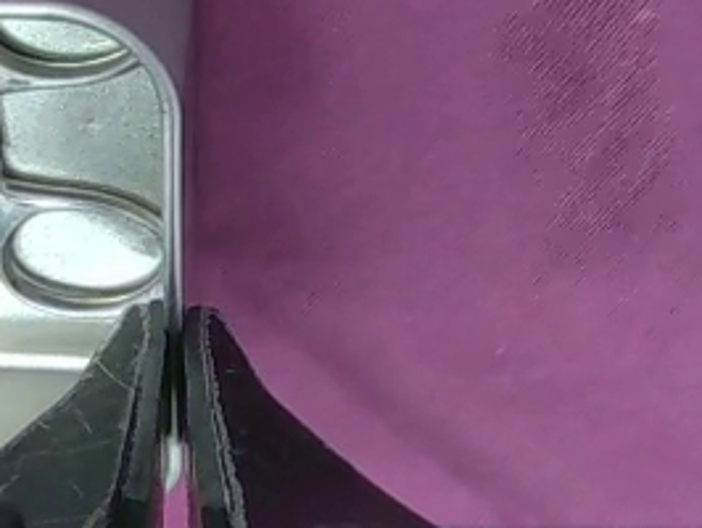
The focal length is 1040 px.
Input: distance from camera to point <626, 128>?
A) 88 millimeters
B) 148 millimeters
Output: B) 148 millimeters
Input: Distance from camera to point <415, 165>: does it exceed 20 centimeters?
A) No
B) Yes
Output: A) No
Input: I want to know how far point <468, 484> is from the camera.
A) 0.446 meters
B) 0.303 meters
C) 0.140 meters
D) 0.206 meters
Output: D) 0.206 meters
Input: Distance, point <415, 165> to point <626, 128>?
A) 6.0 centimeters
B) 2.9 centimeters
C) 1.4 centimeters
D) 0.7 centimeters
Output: B) 2.9 centimeters
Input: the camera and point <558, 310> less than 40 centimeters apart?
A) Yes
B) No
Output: A) Yes
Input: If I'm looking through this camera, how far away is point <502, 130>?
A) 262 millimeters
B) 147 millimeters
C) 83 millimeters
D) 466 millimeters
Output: B) 147 millimeters
